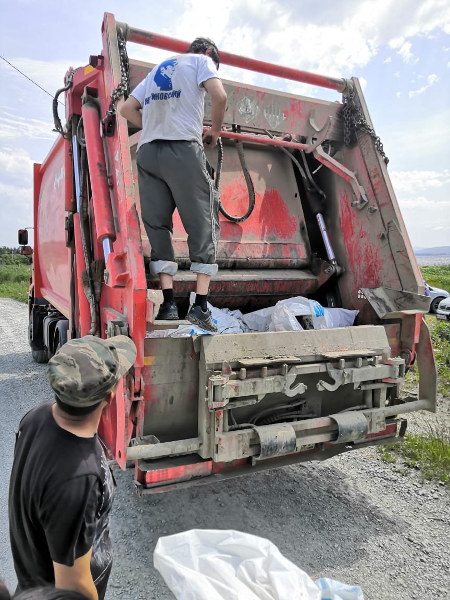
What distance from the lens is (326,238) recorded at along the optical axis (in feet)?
11.8

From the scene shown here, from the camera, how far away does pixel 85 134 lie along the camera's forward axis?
8.89 feet

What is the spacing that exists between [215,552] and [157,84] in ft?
7.49

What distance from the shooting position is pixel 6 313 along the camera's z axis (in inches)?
447

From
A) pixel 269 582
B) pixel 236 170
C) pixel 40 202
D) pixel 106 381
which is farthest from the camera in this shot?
pixel 40 202

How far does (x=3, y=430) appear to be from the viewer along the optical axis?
12.3ft

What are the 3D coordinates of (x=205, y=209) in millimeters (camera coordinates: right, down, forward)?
(-107, -500, 2420)

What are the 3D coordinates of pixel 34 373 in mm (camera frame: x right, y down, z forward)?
(-2426, 933, 5609)

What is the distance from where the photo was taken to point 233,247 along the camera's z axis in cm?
336

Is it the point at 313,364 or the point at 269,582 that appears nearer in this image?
the point at 269,582

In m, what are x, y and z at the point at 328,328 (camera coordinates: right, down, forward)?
(0.59, 0.17, 2.51)

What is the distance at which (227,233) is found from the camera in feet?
11.1

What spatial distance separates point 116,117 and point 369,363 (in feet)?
6.63

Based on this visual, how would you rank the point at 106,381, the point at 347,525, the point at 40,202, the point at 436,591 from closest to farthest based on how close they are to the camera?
the point at 106,381
the point at 436,591
the point at 347,525
the point at 40,202

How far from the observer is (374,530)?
2514 mm

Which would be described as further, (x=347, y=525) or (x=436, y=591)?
(x=347, y=525)

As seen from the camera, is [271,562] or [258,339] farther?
[258,339]

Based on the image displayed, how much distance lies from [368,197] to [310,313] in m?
1.06

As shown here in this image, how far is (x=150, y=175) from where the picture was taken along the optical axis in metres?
2.51

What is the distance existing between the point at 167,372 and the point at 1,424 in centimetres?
246

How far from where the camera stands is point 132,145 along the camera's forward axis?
289 cm

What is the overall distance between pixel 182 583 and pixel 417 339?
2.16 m

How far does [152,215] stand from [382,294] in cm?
168
